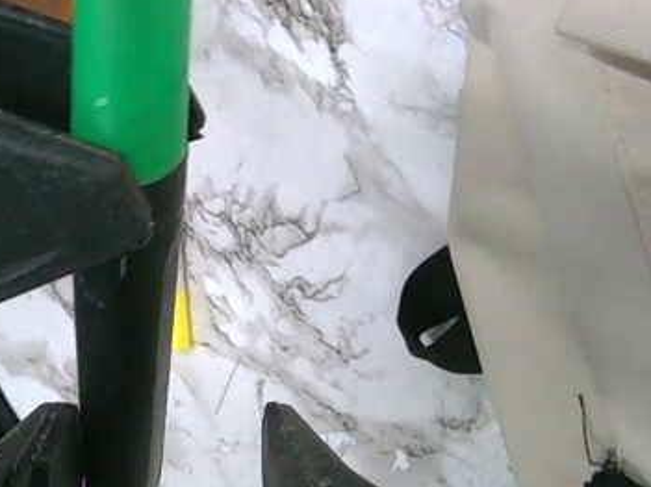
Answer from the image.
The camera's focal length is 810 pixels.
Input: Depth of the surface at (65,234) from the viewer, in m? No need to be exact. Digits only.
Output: 0.11
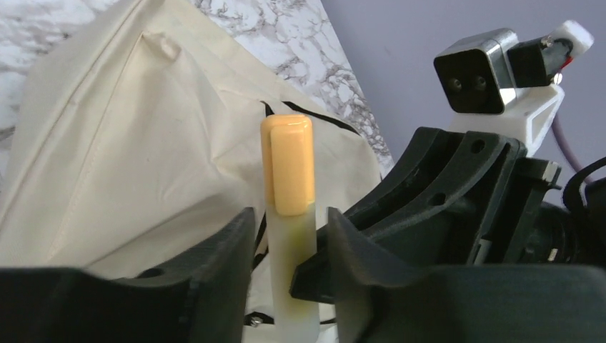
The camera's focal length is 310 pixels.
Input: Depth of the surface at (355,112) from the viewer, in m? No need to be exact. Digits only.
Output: 0.66
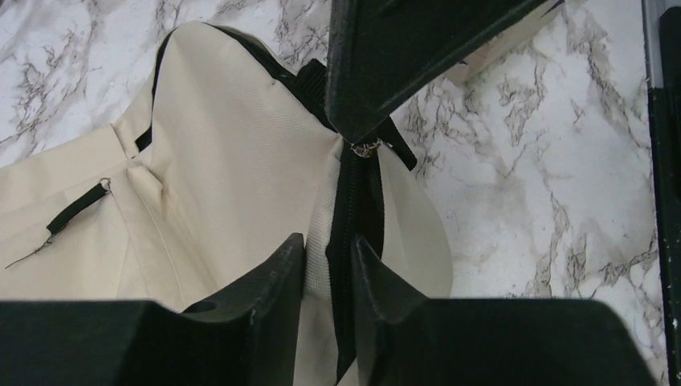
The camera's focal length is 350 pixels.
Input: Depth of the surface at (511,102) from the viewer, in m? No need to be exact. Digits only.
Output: 0.32
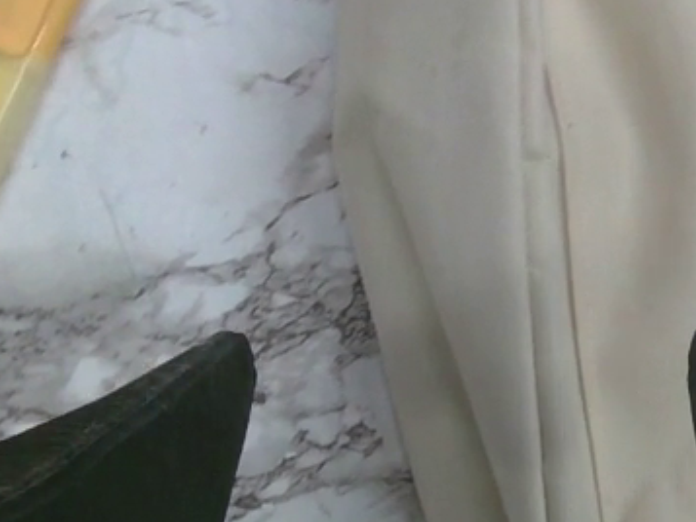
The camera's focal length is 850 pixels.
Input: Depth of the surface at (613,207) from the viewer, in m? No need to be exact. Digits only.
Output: 0.24
